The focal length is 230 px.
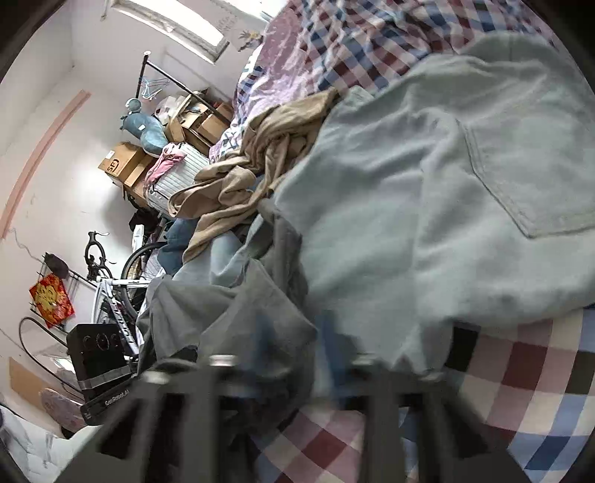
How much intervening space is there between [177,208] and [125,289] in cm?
128.0

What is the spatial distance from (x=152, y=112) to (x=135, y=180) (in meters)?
0.571

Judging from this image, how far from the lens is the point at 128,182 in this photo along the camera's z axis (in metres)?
1.295

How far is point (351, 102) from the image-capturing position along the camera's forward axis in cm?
24.0

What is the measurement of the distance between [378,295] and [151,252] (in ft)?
5.714

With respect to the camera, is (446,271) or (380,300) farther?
(380,300)

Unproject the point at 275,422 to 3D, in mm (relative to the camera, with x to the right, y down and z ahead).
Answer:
(-15, 132, 149)

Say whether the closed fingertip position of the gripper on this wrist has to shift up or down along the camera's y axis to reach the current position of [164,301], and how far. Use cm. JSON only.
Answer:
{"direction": "down", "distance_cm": 2.6}

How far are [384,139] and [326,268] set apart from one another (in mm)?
151

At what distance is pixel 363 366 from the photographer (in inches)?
2.84

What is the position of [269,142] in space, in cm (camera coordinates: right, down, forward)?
(-4.6, -21.8, 39.1)

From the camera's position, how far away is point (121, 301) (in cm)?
122.7

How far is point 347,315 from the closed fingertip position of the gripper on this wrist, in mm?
49

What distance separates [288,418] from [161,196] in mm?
1333

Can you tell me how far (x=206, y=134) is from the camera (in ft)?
4.030

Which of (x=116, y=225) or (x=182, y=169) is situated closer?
(x=182, y=169)

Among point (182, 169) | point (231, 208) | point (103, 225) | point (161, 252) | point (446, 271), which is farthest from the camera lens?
point (103, 225)

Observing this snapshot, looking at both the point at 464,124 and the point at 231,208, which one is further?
the point at 231,208

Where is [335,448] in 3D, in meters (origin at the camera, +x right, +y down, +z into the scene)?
(0.029, 0.132, 0.116)

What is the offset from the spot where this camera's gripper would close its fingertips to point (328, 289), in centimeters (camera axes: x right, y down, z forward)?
(2.6, -1.2, 4.8)

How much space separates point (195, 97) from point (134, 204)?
41.50 inches

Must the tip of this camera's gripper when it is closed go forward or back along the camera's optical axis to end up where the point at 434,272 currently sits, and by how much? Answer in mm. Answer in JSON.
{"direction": "back", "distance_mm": 31}

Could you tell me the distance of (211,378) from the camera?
6.7cm

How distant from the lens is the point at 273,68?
0.489 m

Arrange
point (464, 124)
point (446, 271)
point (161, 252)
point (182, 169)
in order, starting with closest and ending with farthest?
point (446, 271) < point (464, 124) < point (161, 252) < point (182, 169)

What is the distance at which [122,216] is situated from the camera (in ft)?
5.149

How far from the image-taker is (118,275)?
58.93 inches
